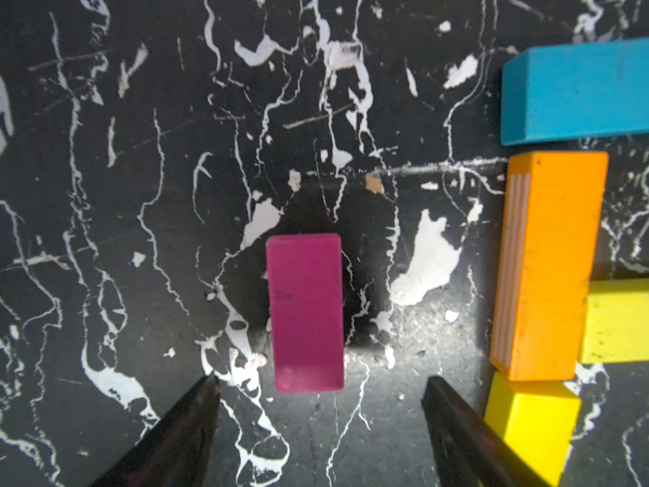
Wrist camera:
Input: Guess how far the spot at pixel [437, 99] is from the lens.
Output: 10.8 centimeters.
Input: I want to know how far the spot at pixel [64, 324] is from the camera.
Output: 12.3 centimeters.
Input: How much distance lies between the spot at pixel [319, 209] and the spot at pixel [301, 199], point to point?
Output: 0.8 centimeters.
Input: Please estimate how far the spot at pixel [355, 32] lies from the spot at pixel [393, 457].
Output: 18.0 centimeters.
Input: Does the spot at pixel [319, 209] fall at a range of less than 5 centimeters from the camera? Write 1 for yes and 0 for no.
Output: 0
Input: How far is the spot at pixel [355, 32] from me, looking through this camera?
Output: 10.4 centimeters.
Input: Compute the depth of the spot at pixel [393, 457] in camera coordinates.
Output: 13.6 centimeters.
